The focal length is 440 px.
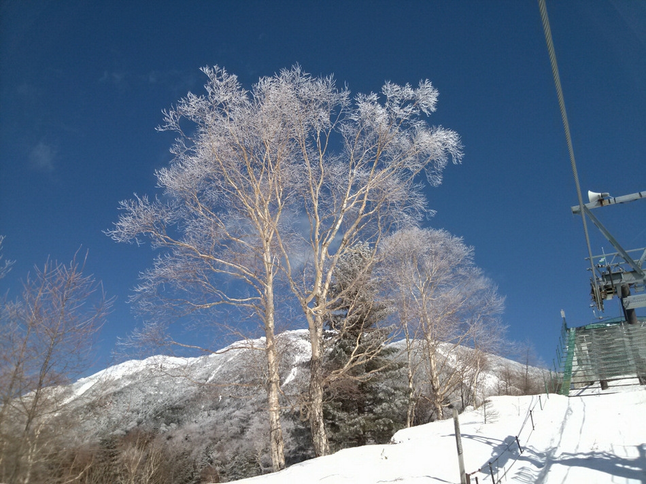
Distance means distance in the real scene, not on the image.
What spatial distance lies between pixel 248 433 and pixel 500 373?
24.5 m

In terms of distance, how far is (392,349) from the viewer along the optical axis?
2411 cm

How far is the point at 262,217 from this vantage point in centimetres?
1380

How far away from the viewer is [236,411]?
35.9m

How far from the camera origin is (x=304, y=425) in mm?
25078

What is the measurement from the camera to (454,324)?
23281 mm

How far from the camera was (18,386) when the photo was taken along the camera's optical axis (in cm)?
676

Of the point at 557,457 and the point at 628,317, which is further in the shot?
the point at 628,317

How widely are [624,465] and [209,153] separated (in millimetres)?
13163

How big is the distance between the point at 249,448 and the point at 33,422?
27459 mm

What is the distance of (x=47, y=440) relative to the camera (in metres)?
6.54

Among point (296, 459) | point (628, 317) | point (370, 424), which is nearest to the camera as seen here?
point (370, 424)

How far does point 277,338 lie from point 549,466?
760 centimetres

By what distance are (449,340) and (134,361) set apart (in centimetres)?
1662

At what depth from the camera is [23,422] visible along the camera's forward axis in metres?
6.48

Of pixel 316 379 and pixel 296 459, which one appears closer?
pixel 316 379

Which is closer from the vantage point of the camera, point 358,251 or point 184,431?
point 358,251

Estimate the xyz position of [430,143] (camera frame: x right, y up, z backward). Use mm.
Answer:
(3605, 3330, -14781)

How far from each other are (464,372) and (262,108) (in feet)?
67.5

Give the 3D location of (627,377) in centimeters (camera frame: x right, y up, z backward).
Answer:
(1284, -571, -1848)

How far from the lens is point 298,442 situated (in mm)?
26078

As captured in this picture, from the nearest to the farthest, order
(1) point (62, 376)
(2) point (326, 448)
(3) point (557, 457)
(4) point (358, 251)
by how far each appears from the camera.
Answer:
(1) point (62, 376), (3) point (557, 457), (2) point (326, 448), (4) point (358, 251)

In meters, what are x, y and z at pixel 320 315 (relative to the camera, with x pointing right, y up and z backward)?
(-0.07, -2.24, -13.48)
